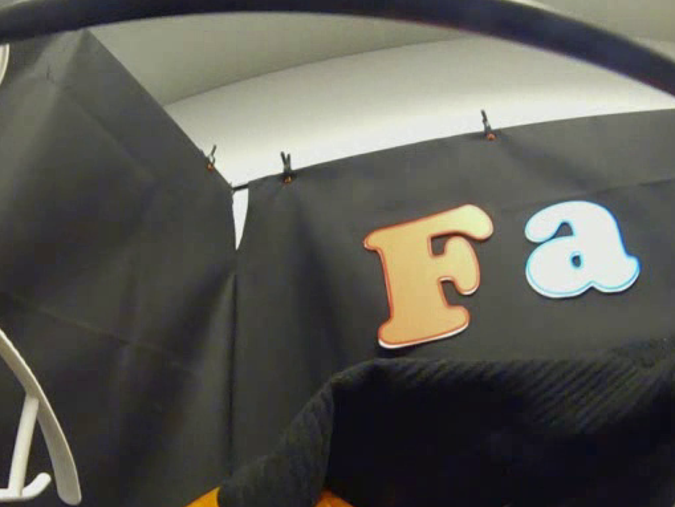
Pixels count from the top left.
How far away from the viewer does pixel (329, 146) sit?
Answer:
129 cm
Roughly how far is pixel (492, 142) from pixel (92, 296) in the actual scene?
Answer:
90 cm
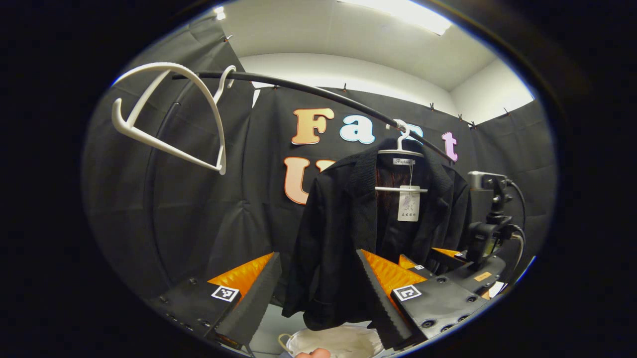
How far away from the viewer does the black rail located at (309, 88) sit?
Answer:
24 cm
Roughly how far is the black rail located at (309, 88) from the paper tag located at (408, 203) in the actual scene?
Answer:
33 cm
